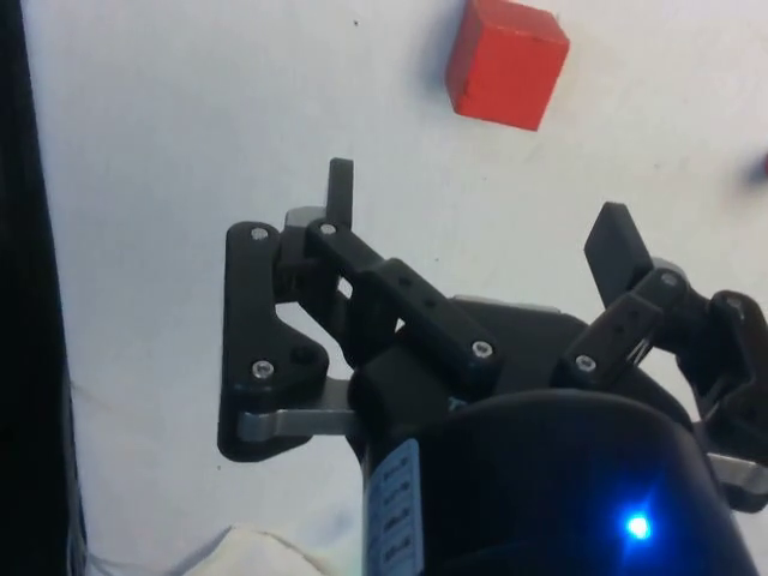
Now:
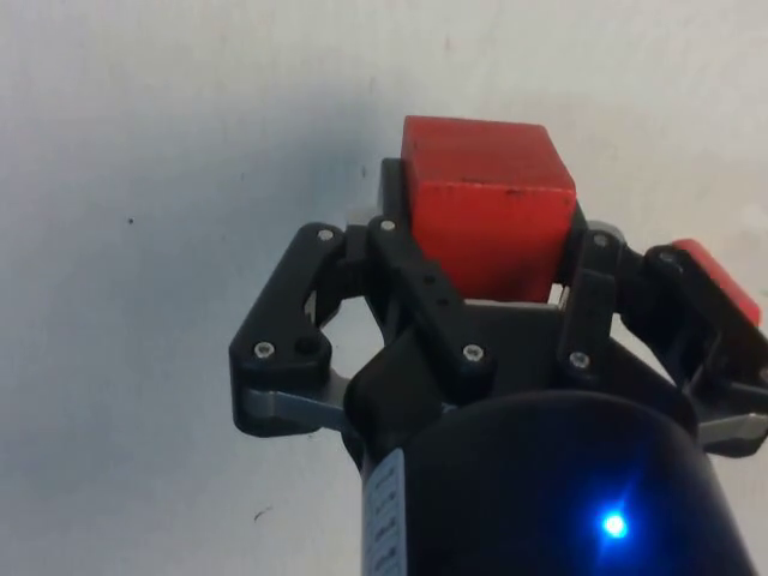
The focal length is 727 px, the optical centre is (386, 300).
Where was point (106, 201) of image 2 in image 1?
[343, 0]
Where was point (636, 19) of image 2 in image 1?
out of view
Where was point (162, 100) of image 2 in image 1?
out of view
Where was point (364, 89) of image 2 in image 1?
out of view
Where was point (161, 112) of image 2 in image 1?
out of view
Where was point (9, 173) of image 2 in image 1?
out of view
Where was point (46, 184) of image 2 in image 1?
out of view
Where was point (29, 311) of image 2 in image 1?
[249, 90]
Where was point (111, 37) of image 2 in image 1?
out of view
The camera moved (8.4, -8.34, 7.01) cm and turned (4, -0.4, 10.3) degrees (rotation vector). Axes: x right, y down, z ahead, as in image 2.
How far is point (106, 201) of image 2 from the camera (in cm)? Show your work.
In image 1: (343, 0)
Lens distortion: small
Without the rotation = (343, 0) rotated by (-4, 0.4, -10.3) degrees = (302, 69)
Disparity in x = 302 - 106 = 196 px
Pixels from centre = 302 - 386 = -84 px
Depth = (focal length × move right - pixels from centre × move ahead) / disparity = (727 × 8.4 - (-84) × 7.01) / 196 = (6106.8 - (-588.84)) / 196 = 6695.64 / 196 = 34.2 cm
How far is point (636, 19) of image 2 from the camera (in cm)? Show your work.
In image 1: out of view, so can't triangulate
Depth ≈ 32.9 cm
